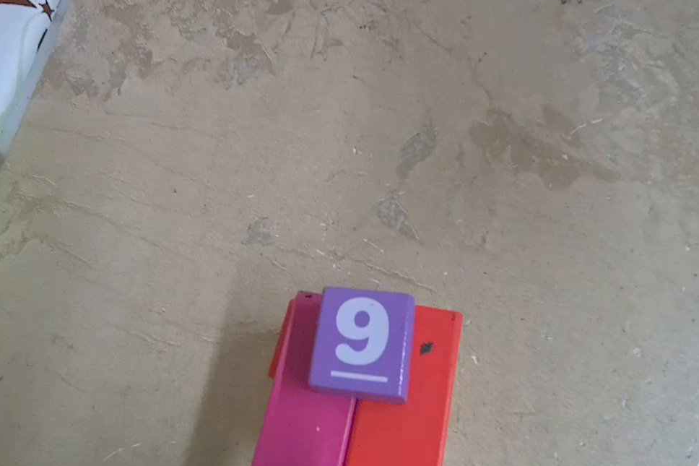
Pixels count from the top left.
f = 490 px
please estimate depth for the purple cube
[centimetres]
About 14.9 cm.
Would the purple cube go between two walls 4 cm apart?
Yes
